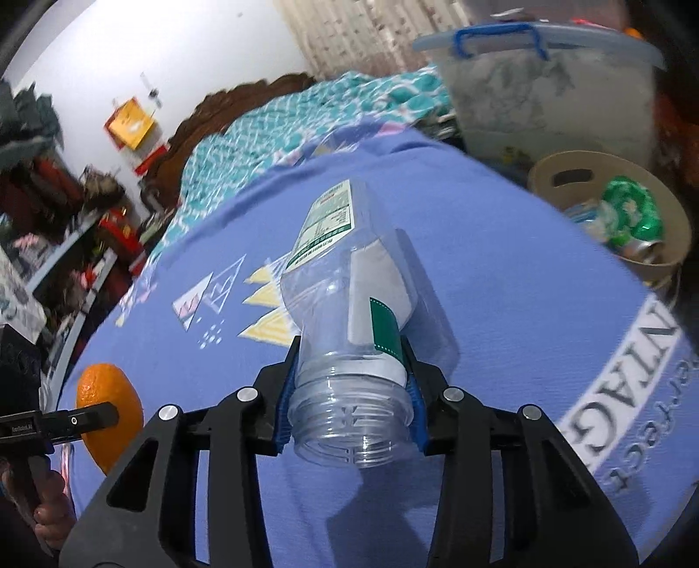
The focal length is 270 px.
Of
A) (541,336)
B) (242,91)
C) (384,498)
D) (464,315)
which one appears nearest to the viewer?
(384,498)

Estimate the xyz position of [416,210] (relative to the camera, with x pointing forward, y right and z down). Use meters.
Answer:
(0.250, 0.065, -0.069)

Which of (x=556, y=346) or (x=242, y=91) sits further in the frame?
(x=242, y=91)

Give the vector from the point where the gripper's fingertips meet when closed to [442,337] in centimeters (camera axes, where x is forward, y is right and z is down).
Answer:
(2.2, 5.5, -0.3)

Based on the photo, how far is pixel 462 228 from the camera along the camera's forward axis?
0.676ft

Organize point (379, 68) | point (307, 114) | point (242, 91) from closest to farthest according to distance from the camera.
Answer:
point (379, 68)
point (307, 114)
point (242, 91)

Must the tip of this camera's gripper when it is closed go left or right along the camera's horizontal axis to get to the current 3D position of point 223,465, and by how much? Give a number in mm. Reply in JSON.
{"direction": "left", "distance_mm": 29}

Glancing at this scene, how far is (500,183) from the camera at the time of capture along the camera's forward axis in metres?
0.223

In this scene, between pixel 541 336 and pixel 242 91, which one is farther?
pixel 242 91

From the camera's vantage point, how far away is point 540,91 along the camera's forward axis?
23.5cm

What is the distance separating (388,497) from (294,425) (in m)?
0.074

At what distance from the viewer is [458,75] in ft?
1.145

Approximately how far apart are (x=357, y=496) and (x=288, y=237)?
11.35 inches

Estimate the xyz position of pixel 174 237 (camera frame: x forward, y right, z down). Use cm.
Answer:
(78.3, -59.9, -15.4)

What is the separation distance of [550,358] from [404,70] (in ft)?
5.470

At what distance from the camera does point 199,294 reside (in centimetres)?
33.2

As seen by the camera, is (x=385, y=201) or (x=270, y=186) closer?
(x=385, y=201)

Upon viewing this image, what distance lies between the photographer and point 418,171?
30.3 centimetres

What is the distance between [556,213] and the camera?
0.165 meters

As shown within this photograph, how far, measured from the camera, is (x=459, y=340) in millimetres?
145

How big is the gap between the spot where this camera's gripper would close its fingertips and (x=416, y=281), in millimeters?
86

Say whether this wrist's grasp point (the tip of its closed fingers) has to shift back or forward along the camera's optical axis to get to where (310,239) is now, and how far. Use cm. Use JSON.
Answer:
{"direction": "forward", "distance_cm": 2.3}

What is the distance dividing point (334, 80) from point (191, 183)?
1391 mm

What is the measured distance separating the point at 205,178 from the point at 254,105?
890mm

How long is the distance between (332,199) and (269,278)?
0.432 ft

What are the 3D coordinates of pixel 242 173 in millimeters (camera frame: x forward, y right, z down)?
(979, -435, -443)

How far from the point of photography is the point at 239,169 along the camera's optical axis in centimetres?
108.6
